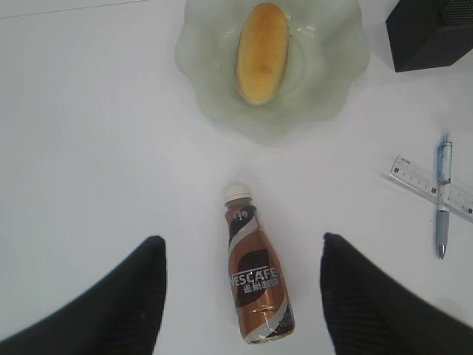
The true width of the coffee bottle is 5 cm.
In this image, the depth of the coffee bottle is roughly 37 cm.
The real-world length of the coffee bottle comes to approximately 16 cm.
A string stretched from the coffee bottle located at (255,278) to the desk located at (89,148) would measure 26 cm.
